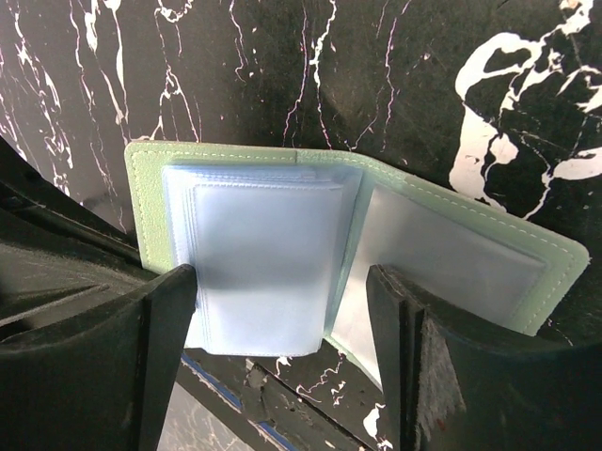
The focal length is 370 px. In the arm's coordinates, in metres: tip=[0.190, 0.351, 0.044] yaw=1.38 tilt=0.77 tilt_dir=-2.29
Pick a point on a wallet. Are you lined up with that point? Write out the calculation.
Wallet: at (283, 229)
Where the gripper would land if it went straight down: (281, 270)
Offset right in the image ≈ 0.003 m
Offset up in the image ≈ 0.022 m
Image right, in the arm's axes = (cos(yaw), sin(yaw)) = (cos(1.38), sin(1.38)) = (0.190, 0.982)
Image up, in the arm's axes = (-sin(yaw), cos(yaw)) = (-0.982, 0.190)
Move = offset right × image right + offset up × image up = 0.003 × (0.190, 0.982) + 0.022 × (-0.982, 0.190) = (-0.021, 0.007) m
Target = tip + move = (0.190, 0.351) + (-0.021, 0.007) = (0.169, 0.358) m
Length of the move = √((-0.021)² + 0.007²) = 0.022 m
Lined up (within 0.02 m)? 0.022 ≥ 0.02, so no
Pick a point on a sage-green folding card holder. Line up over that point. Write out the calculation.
Sage-green folding card holder: at (500, 267)
Where the gripper would land if it went straight down: (281, 270)
Offset right in the image ≈ 0.071 m
Offset up in the image ≈ 0.021 m
Image right, in the arm's axes = (cos(yaw), sin(yaw)) = (cos(1.38), sin(1.38)) = (0.190, 0.982)
Image up, in the arm's axes = (-sin(yaw), cos(yaw)) = (-0.982, 0.190)
Move = offset right × image right + offset up × image up = 0.071 × (0.190, 0.982) + 0.021 × (-0.982, 0.190) = (-0.007, 0.074) m
Target = tip + move = (0.190, 0.351) + (-0.007, 0.074) = (0.183, 0.425) m
Length of the move = √((-0.007)² + 0.074²) = 0.074 m
Lined up before moving (within 0.02 m)? 0.074 ≥ 0.02, so no
